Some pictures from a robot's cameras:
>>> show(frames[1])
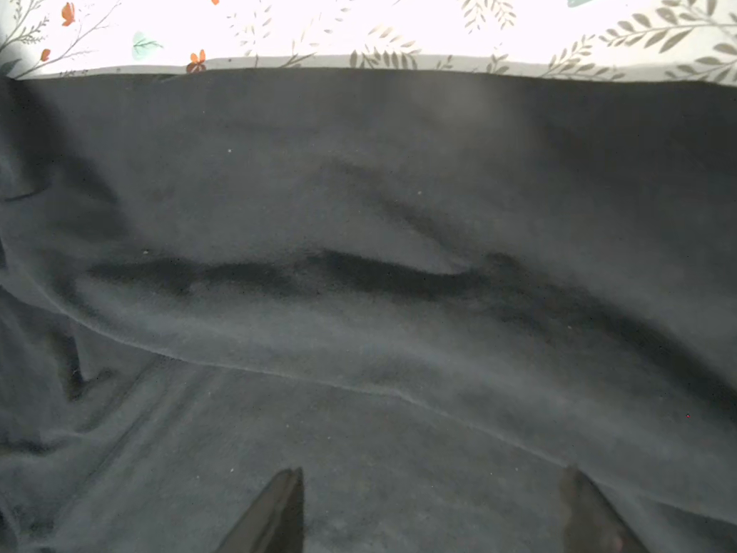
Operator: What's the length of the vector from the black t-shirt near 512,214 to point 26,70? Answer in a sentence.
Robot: The distance from the black t-shirt near 512,214 to point 26,70 is 36.1 centimetres.
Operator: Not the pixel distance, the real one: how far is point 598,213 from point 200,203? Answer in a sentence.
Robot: The direct distance between point 598,213 and point 200,203 works out to 20.3 centimetres.
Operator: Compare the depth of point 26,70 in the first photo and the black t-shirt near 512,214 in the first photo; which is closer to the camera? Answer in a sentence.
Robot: Between point 26,70 in the first photo and the black t-shirt near 512,214 in the first photo, the one more in the foreground is the black t-shirt near 512,214 in the first photo.
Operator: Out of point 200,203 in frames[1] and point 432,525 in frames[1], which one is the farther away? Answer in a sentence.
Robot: Between point 200,203 in frames[1] and point 432,525 in frames[1], the greater distance from the camera belongs to point 200,203 in frames[1].
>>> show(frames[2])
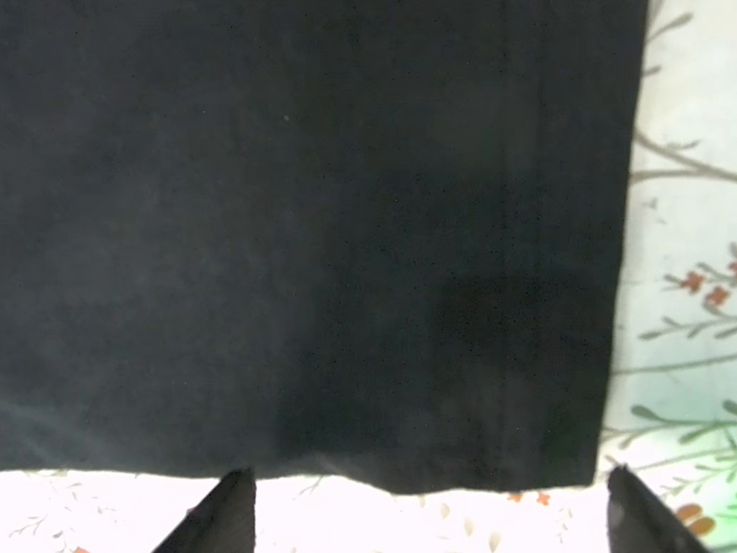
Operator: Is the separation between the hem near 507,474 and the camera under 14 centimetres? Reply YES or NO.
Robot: YES
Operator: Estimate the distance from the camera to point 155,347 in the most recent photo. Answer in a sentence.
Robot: The depth of point 155,347 in the most recent photo is 11.9 centimetres.
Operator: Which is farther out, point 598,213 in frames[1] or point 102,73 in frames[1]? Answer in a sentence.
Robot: Comparing point 598,213 in frames[1] with point 102,73 in frames[1], the object at greater depth is point 102,73 in frames[1].
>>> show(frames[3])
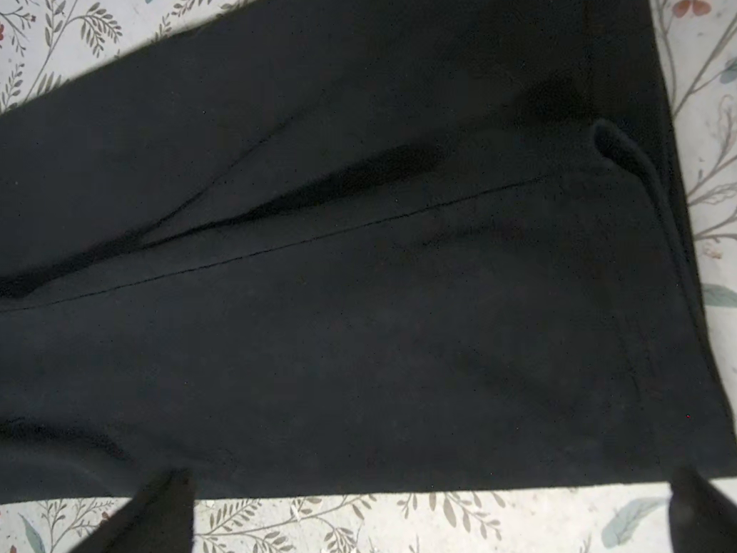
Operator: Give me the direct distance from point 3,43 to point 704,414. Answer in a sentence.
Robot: From point 3,43 to point 704,414 it is 40.3 centimetres.
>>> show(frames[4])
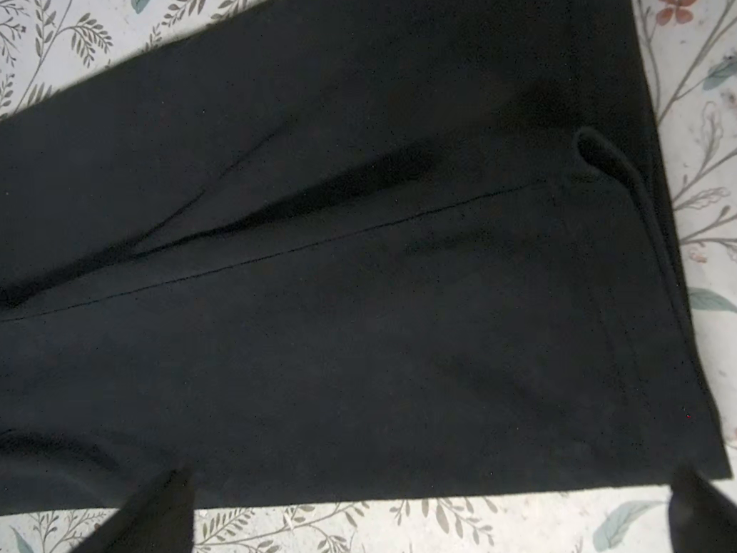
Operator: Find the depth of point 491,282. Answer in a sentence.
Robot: Point 491,282 sits 17.6 centimetres from the camera.
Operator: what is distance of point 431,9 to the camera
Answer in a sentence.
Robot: The range from the camera to point 431,9 is 17.4 centimetres.
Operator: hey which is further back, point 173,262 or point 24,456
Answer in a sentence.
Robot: Between point 173,262 and point 24,456, the more distant from the lens is point 24,456.
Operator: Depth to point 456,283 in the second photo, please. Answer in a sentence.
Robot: Point 456,283 in the second photo is at a depth of 9.8 centimetres.
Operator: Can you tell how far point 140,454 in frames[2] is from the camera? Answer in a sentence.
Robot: From the lens, point 140,454 in frames[2] is about 13.6 centimetres away.
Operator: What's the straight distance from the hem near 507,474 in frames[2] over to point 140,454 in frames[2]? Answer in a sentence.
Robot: The distance separating the hem near 507,474 in frames[2] and point 140,454 in frames[2] is roughly 9.2 centimetres.
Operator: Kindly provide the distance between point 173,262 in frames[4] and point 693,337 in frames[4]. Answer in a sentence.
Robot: In the real scene, point 173,262 in frames[4] and point 693,337 in frames[4] are separated by 21.2 centimetres, point to point.
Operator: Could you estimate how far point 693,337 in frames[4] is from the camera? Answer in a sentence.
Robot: The picture puts point 693,337 in frames[4] at a depth of 14.9 centimetres.
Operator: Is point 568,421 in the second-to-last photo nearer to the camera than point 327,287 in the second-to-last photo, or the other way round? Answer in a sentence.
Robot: From the camera's viewpoint, the closer of point 327,287 in the second-to-last photo and point 568,421 in the second-to-last photo is point 568,421 in the second-to-last photo.
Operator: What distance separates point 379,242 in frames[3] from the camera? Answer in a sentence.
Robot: From where the picture was taken, point 379,242 in frames[3] is about 19.2 centimetres away.
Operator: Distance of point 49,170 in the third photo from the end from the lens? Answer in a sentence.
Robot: The distance from the camera to point 49,170 in the third photo from the end is 10.4 centimetres.
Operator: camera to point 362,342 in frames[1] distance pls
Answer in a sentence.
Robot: Point 362,342 in frames[1] sits 20.8 centimetres from the camera.
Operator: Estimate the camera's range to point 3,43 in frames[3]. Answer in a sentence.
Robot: Point 3,43 in frames[3] has a depth from the camera of 30.9 centimetres.
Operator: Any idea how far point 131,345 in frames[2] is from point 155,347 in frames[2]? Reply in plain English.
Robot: Straight-line distance, point 131,345 in frames[2] to point 155,347 in frames[2]: 0.5 centimetres.
